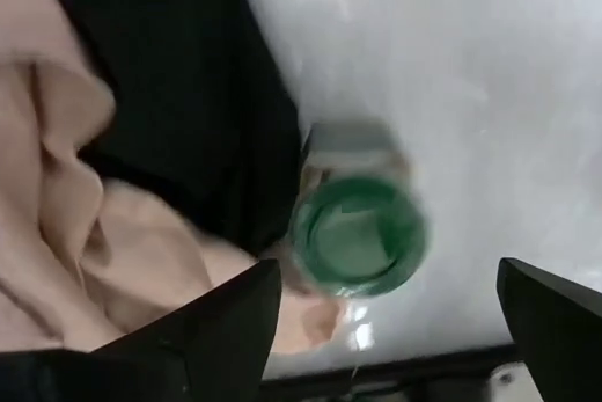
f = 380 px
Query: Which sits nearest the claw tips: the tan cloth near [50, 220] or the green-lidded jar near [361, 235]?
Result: the green-lidded jar
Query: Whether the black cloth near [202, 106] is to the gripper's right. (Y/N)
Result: N
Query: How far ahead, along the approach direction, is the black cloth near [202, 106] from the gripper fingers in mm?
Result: 73 millimetres
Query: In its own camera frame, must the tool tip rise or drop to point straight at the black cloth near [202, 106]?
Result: up
